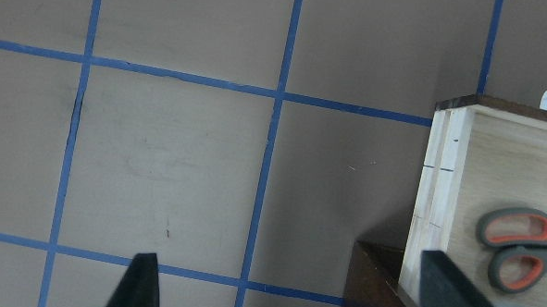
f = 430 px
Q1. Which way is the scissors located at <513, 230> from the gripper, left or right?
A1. Right.

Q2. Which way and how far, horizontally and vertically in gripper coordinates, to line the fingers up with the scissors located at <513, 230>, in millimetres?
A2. Right by 235 millimetres, down by 85 millimetres.

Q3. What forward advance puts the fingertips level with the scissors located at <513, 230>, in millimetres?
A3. About 238 millimetres.

